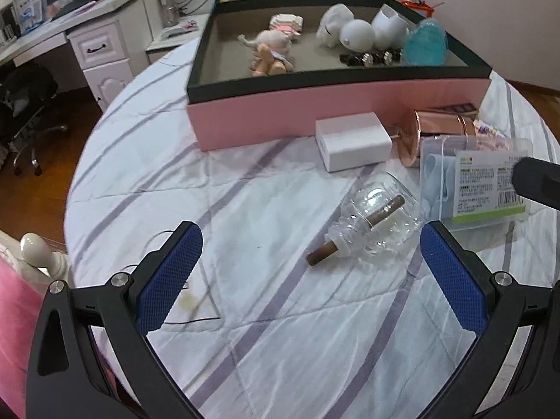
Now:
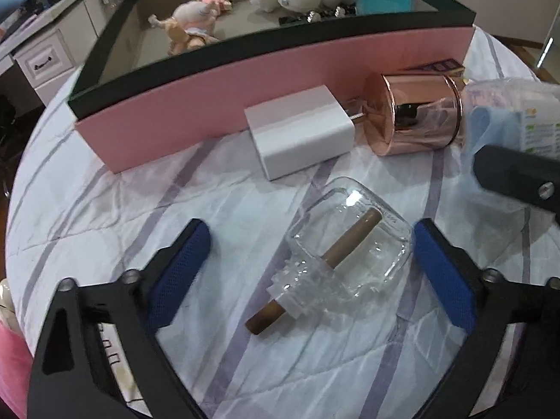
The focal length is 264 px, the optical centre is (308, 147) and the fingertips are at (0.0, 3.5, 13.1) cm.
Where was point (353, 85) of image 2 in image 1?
[394, 115]
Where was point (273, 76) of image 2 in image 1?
[340, 100]
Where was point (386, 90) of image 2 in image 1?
[416, 121]
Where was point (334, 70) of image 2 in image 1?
[381, 102]
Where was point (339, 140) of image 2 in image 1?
[380, 151]
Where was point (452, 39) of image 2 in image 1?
[472, 88]
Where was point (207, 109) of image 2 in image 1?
[290, 116]
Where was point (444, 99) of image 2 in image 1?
[456, 133]
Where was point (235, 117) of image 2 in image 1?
[307, 125]
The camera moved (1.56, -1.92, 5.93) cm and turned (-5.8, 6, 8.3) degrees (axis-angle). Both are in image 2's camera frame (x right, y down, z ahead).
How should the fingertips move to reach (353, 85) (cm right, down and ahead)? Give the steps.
In image 1: (394, 115)
Lens distortion: small
Corrected for the turn = (394, 115) rotated by (5.8, -6, -8.3) degrees = (358, 79)
Disparity in y = 79 - 85 = -6 px, too small to triangulate
Depth by eye ≈ 16.3 cm
Right of the camera = (x - centre x) × depth / focal length = (353 - 308) × 16.3 / 264 = 2.8 cm
Down from the camera = (y - centre y) × depth / focal length = (85 - 147) × 16.3 / 264 = -3.8 cm
Offset = (right, down, depth) - fingertips = (2.8, -3.8, 16.3) - (0.0, 3.5, 13.1) = (2.8, -7.3, 3.2) cm
Would the fingertips close on that exact spot? no
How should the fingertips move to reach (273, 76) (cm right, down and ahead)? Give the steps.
In image 1: (340, 100)
Lens distortion: small
Corrected for the turn = (340, 100) rotated by (5.8, -6, -8.3) degrees = (304, 70)
Disparity in x = 304 - 273 = 31 px
Pixels from centre = 304 - 308 = -4 px
Depth = (focal length × move right - pixels from centre × move ahead) / disparity = (264 × 1.56 - (-4) × 5.93) / 31 = (411.84 - (-23.72)) / 31 = 435.56 / 31 = 14.1 cm
Right of the camera ≈ -2.0 cm
Down from the camera ≈ -3.9 cm
Offset = (right, down, depth) - fingertips = (-2.0, -3.9, 14.1) - (0.0, 3.5, 13.1) = (-2.0, -7.4, 1.0) cm
Would the fingertips close on that exact spot? no
